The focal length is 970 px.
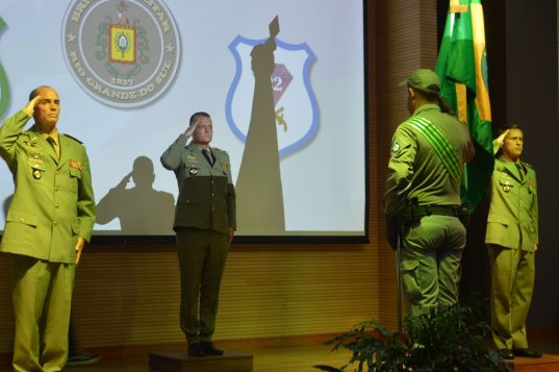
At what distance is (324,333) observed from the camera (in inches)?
299

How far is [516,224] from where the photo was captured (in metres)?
5.99

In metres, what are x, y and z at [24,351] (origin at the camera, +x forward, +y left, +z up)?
(4.69, 1.23, -0.80)

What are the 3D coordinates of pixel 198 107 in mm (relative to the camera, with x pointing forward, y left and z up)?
(6901, 576, 554)

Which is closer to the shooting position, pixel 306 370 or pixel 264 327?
pixel 306 370

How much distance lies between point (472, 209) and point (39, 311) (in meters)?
2.42

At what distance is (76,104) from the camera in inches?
254

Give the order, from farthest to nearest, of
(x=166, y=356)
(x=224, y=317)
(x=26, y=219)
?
(x=224, y=317), (x=166, y=356), (x=26, y=219)

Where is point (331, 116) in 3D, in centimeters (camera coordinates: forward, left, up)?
(754, -40, 54)

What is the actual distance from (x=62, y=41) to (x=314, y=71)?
2009mm

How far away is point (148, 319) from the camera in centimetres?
678

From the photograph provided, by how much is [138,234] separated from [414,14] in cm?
281

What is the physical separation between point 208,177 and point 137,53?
1.29 meters

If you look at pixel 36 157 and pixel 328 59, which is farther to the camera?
pixel 328 59

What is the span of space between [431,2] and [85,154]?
3.63 m

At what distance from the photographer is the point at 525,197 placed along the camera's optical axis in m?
6.08

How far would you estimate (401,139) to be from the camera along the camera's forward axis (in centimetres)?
477

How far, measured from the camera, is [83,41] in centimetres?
651

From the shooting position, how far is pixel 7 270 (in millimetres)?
6263

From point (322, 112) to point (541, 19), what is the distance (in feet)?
7.35

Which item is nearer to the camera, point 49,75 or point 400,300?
point 400,300

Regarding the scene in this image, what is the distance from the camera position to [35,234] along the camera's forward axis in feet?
15.3

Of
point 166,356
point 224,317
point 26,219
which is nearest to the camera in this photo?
point 26,219
